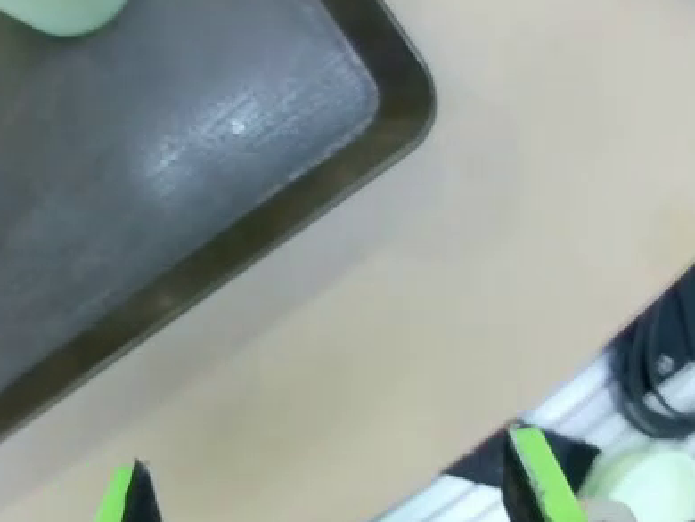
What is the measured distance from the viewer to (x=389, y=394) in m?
0.36

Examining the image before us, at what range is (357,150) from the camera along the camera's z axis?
12.62 inches

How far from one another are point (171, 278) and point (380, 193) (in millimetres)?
115

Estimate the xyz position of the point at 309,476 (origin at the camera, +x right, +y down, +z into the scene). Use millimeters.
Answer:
(-20, 121, 348)

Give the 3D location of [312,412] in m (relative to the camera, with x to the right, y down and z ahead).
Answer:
(-0.018, 0.082, 0.344)

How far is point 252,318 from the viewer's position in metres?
0.32

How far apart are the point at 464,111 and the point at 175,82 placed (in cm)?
15.4

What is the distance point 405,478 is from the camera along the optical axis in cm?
36.4

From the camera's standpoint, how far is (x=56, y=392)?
290 millimetres

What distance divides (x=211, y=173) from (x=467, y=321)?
0.17 metres

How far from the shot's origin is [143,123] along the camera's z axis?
28.7cm

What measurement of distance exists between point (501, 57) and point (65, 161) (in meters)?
0.24

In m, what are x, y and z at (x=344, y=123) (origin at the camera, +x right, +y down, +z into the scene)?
(-0.001, -0.068, 0.316)

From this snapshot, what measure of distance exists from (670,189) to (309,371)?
26.3cm

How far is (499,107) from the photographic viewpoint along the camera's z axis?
0.35 meters

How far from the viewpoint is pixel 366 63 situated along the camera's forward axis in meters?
0.32

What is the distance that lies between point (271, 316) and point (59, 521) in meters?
0.16

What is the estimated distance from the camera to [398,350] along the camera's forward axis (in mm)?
354
